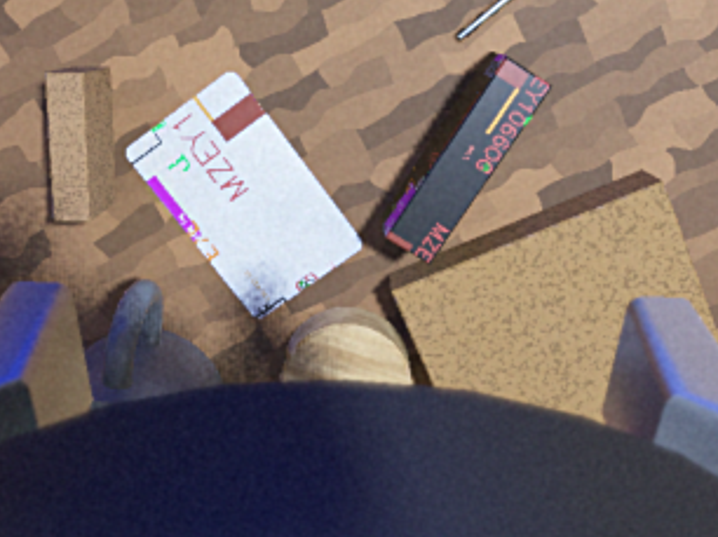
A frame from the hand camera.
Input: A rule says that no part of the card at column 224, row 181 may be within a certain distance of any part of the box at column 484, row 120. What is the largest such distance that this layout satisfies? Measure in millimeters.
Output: approximately 13 millimetres
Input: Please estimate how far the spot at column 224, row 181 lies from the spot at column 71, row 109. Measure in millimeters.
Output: approximately 66 millimetres
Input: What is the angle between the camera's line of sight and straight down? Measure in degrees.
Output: approximately 17 deg
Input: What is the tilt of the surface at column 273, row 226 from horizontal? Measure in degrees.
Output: approximately 0 deg
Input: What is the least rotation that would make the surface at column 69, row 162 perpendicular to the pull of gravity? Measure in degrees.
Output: approximately 0 deg
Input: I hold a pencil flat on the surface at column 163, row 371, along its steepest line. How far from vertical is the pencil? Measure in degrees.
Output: approximately 3 deg
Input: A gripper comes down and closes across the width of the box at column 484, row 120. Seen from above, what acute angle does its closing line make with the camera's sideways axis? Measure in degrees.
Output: approximately 32 deg
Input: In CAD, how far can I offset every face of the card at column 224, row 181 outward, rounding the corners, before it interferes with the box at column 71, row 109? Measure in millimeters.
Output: approximately 5 millimetres
